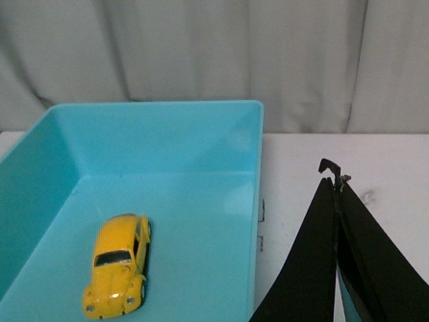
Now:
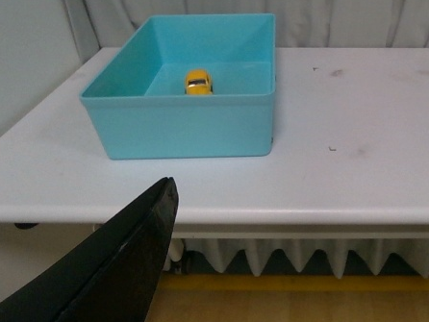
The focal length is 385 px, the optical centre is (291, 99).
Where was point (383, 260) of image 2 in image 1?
hidden
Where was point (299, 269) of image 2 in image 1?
hidden
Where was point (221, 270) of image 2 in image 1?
hidden
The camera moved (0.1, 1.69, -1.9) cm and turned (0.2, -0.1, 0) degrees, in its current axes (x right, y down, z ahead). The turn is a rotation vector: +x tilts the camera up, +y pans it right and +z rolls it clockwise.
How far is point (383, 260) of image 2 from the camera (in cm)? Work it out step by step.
Same point in image 1: hidden, so can't triangulate
Depth by eye ≈ 89.3 cm
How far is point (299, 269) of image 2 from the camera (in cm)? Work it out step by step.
Same point in image 1: hidden, so can't triangulate
Depth by eye ≈ 91.5 cm
